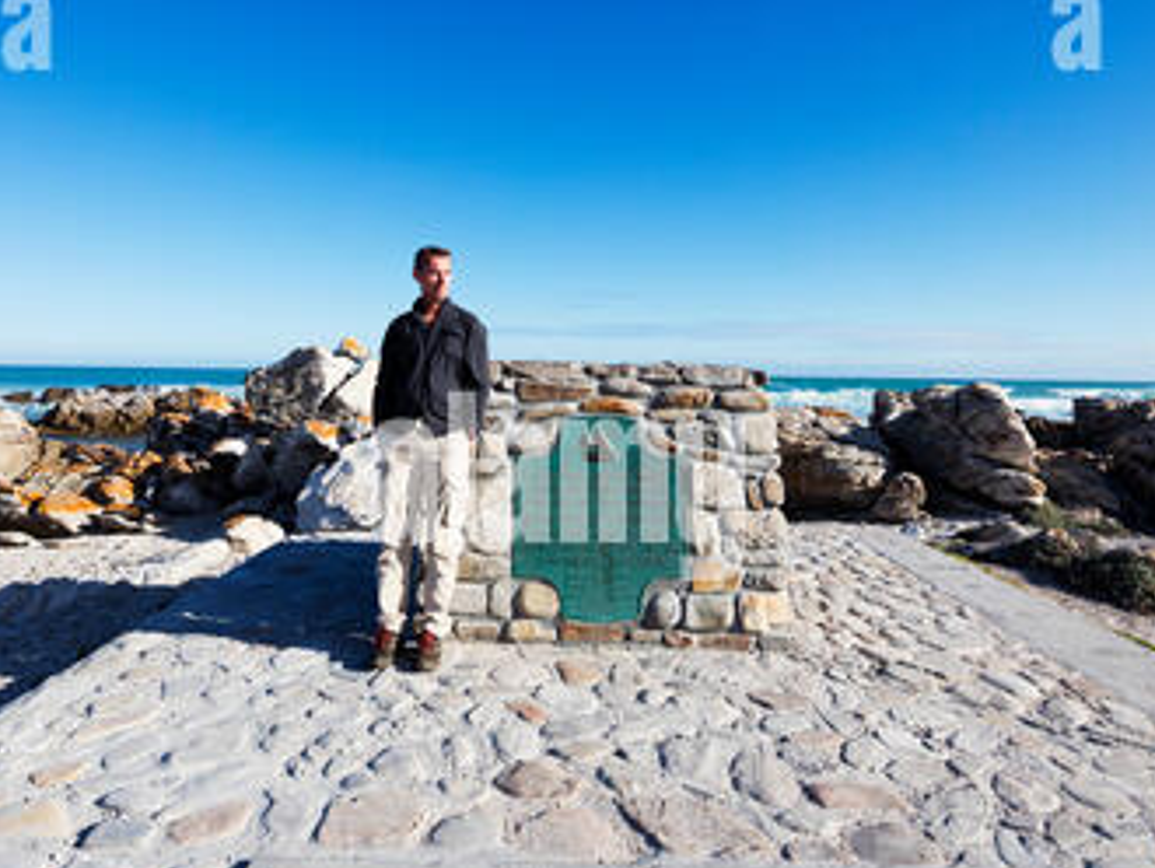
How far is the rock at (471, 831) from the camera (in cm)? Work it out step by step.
Opposite edges: (430, 833), (505, 832)
Real span ≈ 28.8 cm
Apparent span = √((505 − 430)² + (833 − 832)²) = 75 px
Focal length ≈ 700 px
Distance = focal length × real span ÷ apparent span = 700 × 28.8 ÷ 75 = 268.8 cm
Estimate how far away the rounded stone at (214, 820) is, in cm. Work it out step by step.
Opposite edges: (166, 837), (253, 808)
Real span ≈ 35.4 cm
Apparent span = √((253 − 166)² + (837 − 808)²) = 92 px
Distance = focal length × real span ÷ apparent span = 700 × 35.4 ÷ 92 = 269.3 cm
